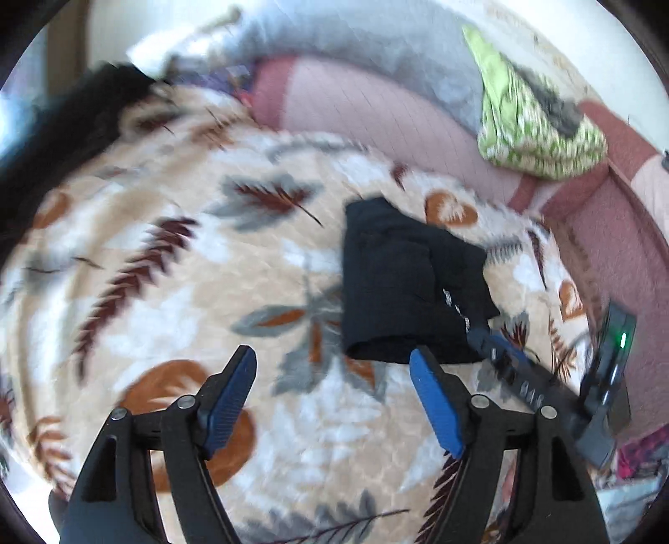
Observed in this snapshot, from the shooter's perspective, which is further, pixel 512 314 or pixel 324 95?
pixel 324 95

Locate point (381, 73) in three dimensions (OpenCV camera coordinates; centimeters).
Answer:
(10.3, -44.0, 40.8)

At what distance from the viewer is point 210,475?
140 mm

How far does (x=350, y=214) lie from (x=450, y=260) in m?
0.135

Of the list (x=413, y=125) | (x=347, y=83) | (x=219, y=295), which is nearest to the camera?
(x=219, y=295)

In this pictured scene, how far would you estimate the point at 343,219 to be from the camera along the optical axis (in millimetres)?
341

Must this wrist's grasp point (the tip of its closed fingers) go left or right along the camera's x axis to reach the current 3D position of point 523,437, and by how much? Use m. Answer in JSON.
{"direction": "right", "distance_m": 0.063}

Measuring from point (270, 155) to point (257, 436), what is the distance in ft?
1.329

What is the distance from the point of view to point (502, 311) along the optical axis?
0.329m

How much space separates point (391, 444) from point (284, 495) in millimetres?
104

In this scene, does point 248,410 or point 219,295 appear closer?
point 248,410

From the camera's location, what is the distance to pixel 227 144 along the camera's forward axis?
38.9cm

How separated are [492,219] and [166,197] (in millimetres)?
607

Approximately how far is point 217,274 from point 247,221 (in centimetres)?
8.4

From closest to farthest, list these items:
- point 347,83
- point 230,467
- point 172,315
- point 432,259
point 230,467 < point 172,315 < point 432,259 < point 347,83

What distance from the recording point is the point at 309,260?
286 mm

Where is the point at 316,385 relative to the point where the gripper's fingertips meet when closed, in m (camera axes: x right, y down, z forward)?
(-0.014, 0.058, 0.083)

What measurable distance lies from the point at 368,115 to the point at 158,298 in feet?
1.672

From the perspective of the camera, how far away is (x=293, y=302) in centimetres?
25.4

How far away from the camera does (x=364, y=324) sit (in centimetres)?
21.3

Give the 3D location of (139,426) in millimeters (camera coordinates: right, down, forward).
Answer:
(-64, 48, 56)

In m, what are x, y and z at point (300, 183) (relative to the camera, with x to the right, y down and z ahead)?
(-0.050, -0.145, 0.363)

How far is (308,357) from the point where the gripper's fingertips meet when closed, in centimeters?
10.4

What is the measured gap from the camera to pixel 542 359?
28.1 centimetres

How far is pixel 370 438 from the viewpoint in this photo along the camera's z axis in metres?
0.193

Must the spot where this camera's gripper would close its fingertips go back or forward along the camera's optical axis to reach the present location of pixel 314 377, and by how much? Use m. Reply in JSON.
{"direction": "forward", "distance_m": 0.086}
